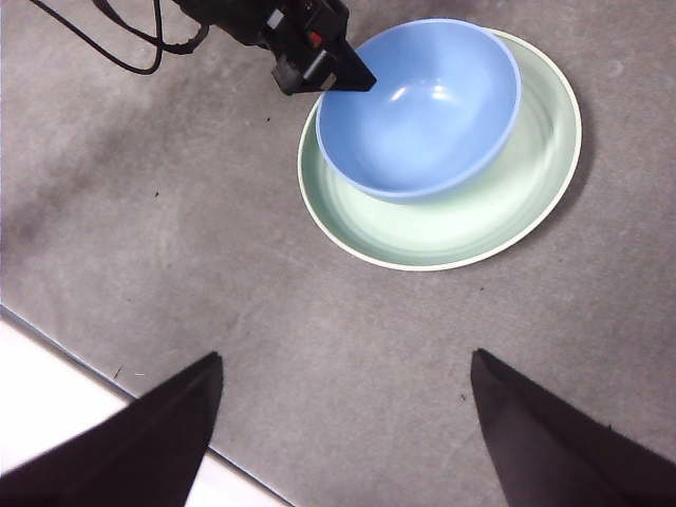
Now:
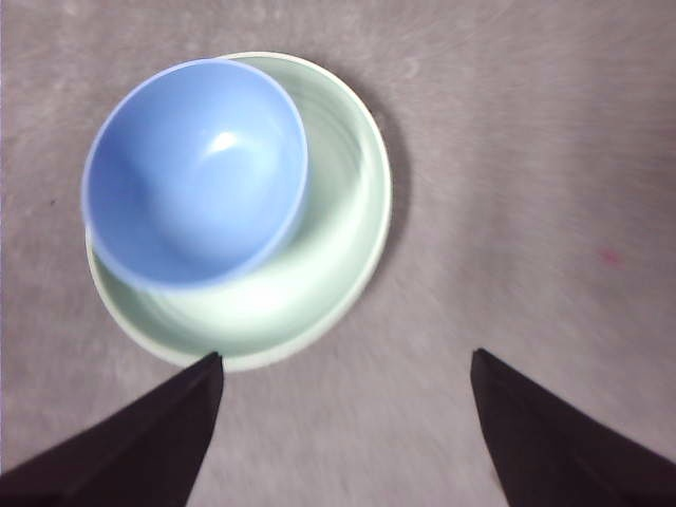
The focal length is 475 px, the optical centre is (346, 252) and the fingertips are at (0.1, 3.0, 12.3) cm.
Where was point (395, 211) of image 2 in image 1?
[571, 185]
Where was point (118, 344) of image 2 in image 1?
[296, 238]
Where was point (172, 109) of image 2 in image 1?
[404, 55]
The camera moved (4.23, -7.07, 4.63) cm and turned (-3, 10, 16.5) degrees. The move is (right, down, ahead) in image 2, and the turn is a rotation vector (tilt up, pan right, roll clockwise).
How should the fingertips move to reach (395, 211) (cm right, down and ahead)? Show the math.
Match in image 1: (571, 185)
Lens distortion: small
With the camera's turn undone = (571, 185) rotated by (3, -10, -16.5) degrees = (450, 117)
Disparity in y = 117 − 211 = -94 px
Pixels from centre = 117 − 252 = -135 px
Depth = (focal length × move down − pixels from centre × move ahead) ÷ disparity = (475 × (-7.07) − (-135) × 4.63) ÷ (-94) = (-3358.25 − (-625.05)) ÷ (-94) = -2733.2 ÷ (-94) = 29.1 cm
Right of the camera = (x − centre x) × depth ÷ focal length = (395 − 346) × 29.1 ÷ 475 = 3.0 cm
Down from the camera = (y − centre y) × depth ÷ focal length = (211 − 252) × 29.1 ÷ 475 = -2.5 cm
Offset = (right, down, depth) − fingertips = (3.0, -2.5, 29.1) − (0.1, 3.0, 12.3) = (2.9, -5.5, 16.8) cm
Is that point where the fingertips would close? no
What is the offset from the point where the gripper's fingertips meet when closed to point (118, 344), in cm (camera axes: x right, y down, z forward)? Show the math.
Match in image 1: (296, 238)
Lens distortion: small
With the camera's turn undone = (296, 238) rotated by (3, -10, -16.5) degrees = (205, 240)
Disparity in y = 240 − 344 = -104 px
Pixels from centre = 240 − 252 = -12 px
Depth = (focal length × move down − pixels from centre × move ahead) ÷ disparity = (475 × (-7.07) − (-12) × 4.63) ÷ (-104) = (-3358.25 − (-55.56)) ÷ (-104) = -3302.69 ÷ (-104) = 31.8 cm
Right of the camera = (x − centre x) × depth ÷ focal length = (118 − 346) × 31.8 ÷ 475 = -15.3 cm
Down from the camera = (y − centre y) × depth ÷ focal length = (344 − 252) × 31.8 ÷ 475 = 6.2 cm
Offset = (right, down, depth) − fingertips = (-15.3, 6.2, 31.8) − (0.1, 3.0, 12.3) = (-15.4, 3.2, 19.5) cm
Is that point where the fingertips would close? no
